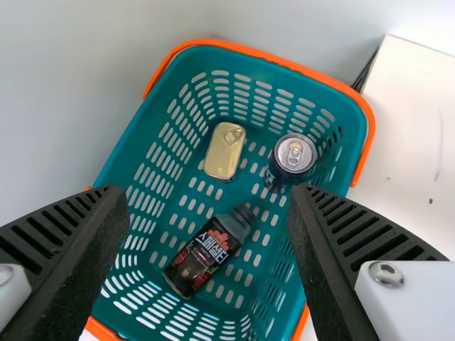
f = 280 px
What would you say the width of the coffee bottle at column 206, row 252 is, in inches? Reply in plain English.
The coffee bottle at column 206, row 252 is approximately 2.3 in in width.
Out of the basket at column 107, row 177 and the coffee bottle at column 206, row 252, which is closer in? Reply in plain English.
Of the basket at column 107, row 177 and the coffee bottle at column 206, row 252, the one in front from the camera's view is the basket.
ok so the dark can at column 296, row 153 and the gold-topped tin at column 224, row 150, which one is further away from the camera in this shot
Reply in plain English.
Ranking the dark can at column 296, row 153 and the gold-topped tin at column 224, row 150 by depth, the farther comes out as the gold-topped tin.
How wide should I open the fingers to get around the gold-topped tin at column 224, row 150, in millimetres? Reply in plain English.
To fit around the gold-topped tin at column 224, row 150, the fingers should spread 56 mm.
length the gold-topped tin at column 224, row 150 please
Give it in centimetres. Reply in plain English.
The estimate for the length of the gold-topped tin at column 224, row 150 is 10.2 cm.
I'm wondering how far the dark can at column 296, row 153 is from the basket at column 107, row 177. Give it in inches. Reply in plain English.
As the crow flies, the basket at column 107, row 177 to the dark can at column 296, row 153 is 9.2 in.
